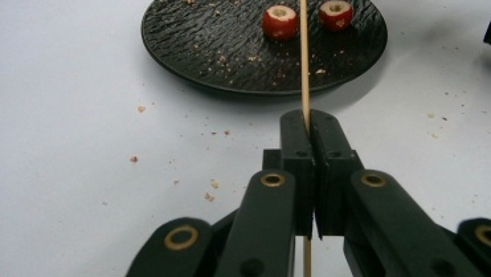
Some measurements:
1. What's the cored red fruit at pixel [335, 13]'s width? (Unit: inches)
I'd put it at 1.1 inches.
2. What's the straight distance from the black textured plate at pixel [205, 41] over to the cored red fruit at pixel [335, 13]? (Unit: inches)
About 4.4 inches apart.
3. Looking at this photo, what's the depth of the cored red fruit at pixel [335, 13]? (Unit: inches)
I'd estimate 9.7 inches.
